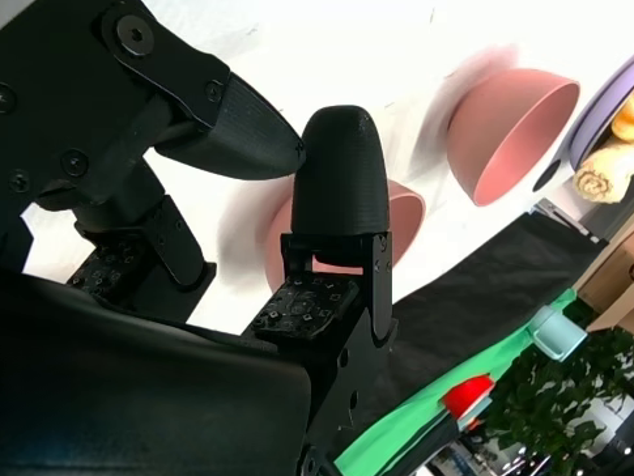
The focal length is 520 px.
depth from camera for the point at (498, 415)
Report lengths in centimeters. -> 390.2 cm.
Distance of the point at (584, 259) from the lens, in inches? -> 40.0 in.
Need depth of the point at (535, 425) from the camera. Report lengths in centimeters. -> 377.8 cm.
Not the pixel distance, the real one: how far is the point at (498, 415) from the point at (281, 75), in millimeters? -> 4163 mm.
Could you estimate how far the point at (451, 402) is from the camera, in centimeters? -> 94.7 cm.
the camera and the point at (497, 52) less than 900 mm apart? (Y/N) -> Y.
